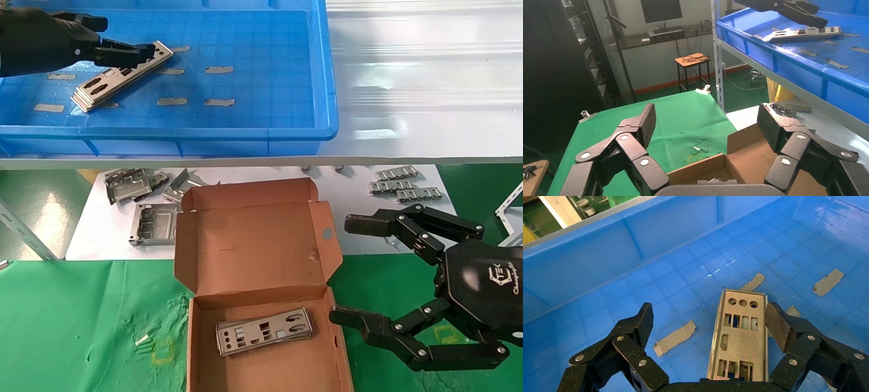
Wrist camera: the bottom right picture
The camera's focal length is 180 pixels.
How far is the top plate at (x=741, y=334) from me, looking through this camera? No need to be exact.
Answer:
17 cm
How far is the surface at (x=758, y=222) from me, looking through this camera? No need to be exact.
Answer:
28 cm
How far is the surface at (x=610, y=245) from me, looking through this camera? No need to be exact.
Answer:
21 cm
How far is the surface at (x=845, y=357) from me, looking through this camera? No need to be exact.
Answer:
9 cm
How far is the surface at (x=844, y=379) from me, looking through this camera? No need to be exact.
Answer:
9 cm
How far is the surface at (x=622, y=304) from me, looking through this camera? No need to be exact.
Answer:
22 cm
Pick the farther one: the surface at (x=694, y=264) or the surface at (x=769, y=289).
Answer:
the surface at (x=694, y=264)
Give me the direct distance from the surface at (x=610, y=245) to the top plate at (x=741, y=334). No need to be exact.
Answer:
18 cm
